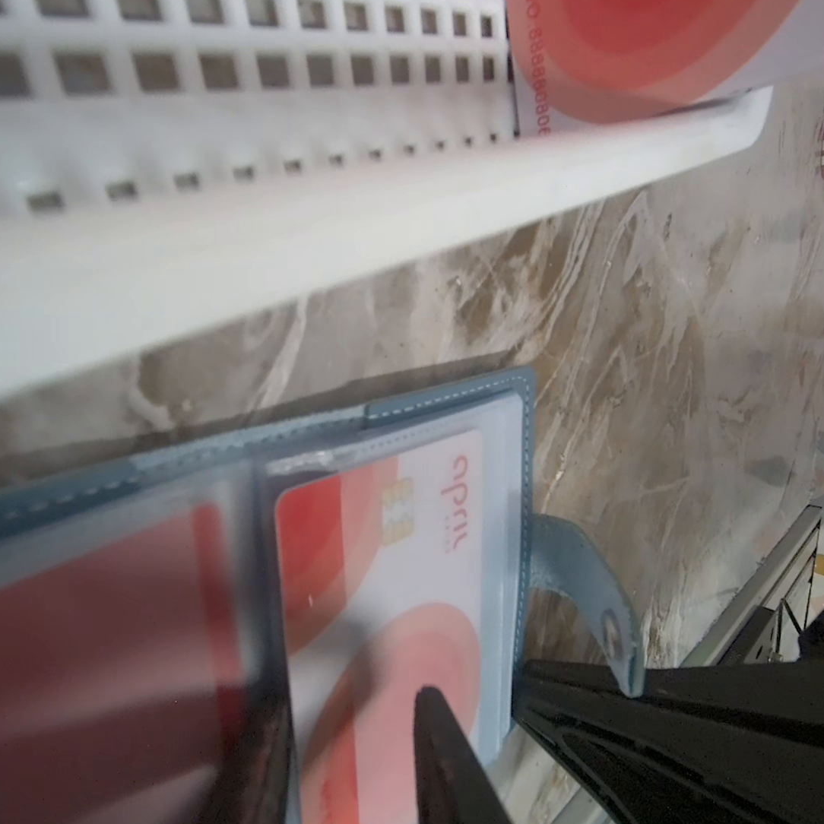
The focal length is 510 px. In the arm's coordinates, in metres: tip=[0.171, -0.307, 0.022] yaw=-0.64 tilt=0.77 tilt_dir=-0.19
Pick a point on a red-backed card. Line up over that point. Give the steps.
Red-backed card: at (72, 664)
Where the gripper would land: (328, 713)
Gap right in the picture: about -0.041 m
Gap up in the picture: about 0.025 m
Picture right, in the arm's axes = (cos(yaw), sin(yaw)) = (cos(-0.64), sin(-0.64)) = (0.802, -0.597)
Picture up, in the arm's axes = (-sin(yaw), cos(yaw)) = (0.597, 0.802)
Move = gap right * picture right + gap up * picture up = -0.041 * (0.802, -0.597) + 0.025 * (0.597, 0.802) = (-0.018, 0.045) m
Target = tip + move = (0.171, -0.307) + (-0.018, 0.045) = (0.153, -0.262) m
Length of the move = sqrt((-0.018)^2 + 0.045^2) = 0.048 m
Lined up to begin with (within 0.02 m)? 0.048 >= 0.02, so no
